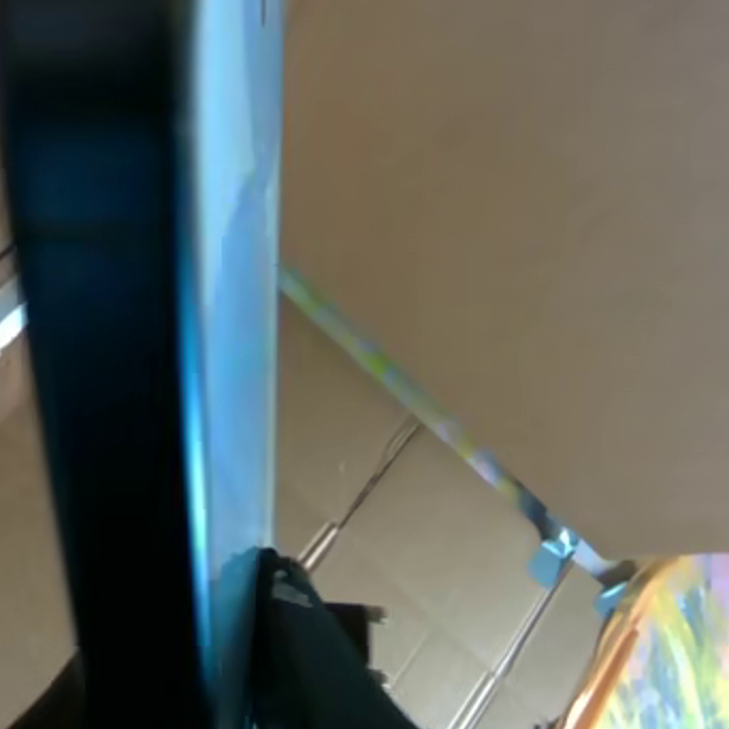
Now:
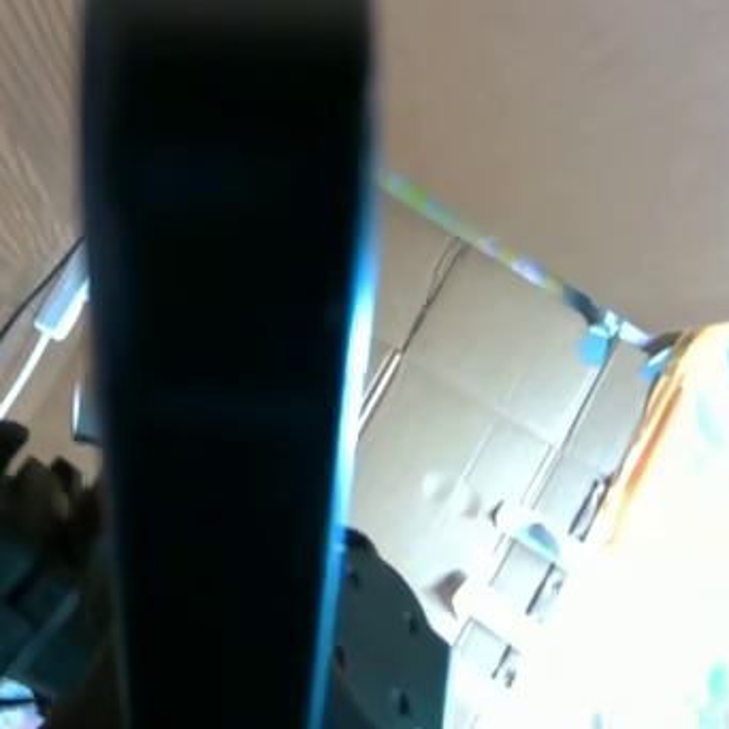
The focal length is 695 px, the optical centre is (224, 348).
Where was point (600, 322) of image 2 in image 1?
[553, 539]
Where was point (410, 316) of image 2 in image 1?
[352, 491]
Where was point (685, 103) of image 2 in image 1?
[670, 282]
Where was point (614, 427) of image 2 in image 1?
[561, 665]
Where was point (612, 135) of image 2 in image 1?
[591, 311]
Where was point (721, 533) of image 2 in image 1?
out of view
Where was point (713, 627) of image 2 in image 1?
out of view
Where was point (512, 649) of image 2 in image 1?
out of view
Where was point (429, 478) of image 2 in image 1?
hidden
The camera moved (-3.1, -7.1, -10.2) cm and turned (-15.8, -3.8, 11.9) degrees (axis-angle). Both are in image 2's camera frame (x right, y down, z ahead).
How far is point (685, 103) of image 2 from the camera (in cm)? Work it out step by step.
Match in image 1: (670, 282)
Lens distortion: small
Without the rotation = (670, 282) rotated by (15.8, 3.8, -11.9) degrees = (735, -42)
Parallax in y = -42 - 103 = -145 px
Pixels from centre = -42 - 348 = -390 px
Depth = (focal length * move down - pixels from centre * move ahead) / parallax = (695 * (-7.1) - (-390) * (-10.2)) / (-145) = (-4934.5 - 3978) / (-145) = -8912.5 / (-145) = 61.5 cm
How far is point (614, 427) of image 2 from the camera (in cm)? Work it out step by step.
Match in image 1: (561, 665)
Lens distortion: small
Without the rotation = (561, 665) rotated by (15.8, 3.8, -11.9) degrees = (632, 387)
Parallax in y = 387 - 427 = -40 px
Pixels from centre = 387 - 348 = 39 px
Depth = (focal length * move down - pixels from centre * move ahead) / parallax = (695 * (-7.1) - 39 * (-10.2)) / (-40) = (-4934.5 - (-397.8)) / (-40) = -4536.7 / (-40) = 113.4 cm
